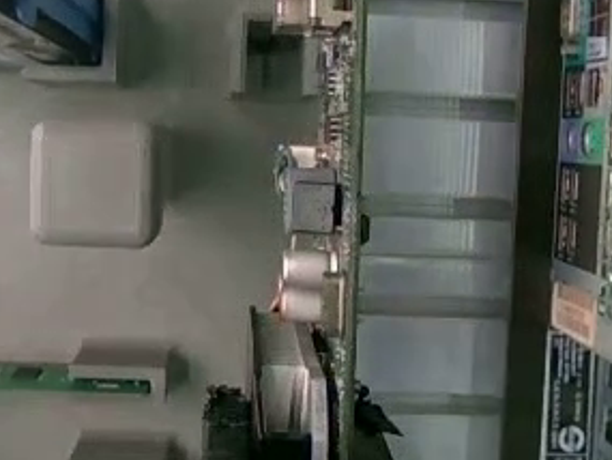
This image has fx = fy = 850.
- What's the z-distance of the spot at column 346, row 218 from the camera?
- It's 13.8 cm away.
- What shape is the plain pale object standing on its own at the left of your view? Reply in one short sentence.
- It is roughly square with rounded corners.
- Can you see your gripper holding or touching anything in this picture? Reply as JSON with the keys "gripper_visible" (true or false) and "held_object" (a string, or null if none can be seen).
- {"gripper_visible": false, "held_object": null}
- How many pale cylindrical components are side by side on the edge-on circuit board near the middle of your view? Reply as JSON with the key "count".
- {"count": 2}
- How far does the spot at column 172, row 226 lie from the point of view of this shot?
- I'd estimate 32.9 cm.
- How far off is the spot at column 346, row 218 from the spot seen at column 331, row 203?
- Around 0.7 cm.
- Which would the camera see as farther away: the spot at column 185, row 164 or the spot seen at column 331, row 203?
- It's the spot at column 185, row 164.
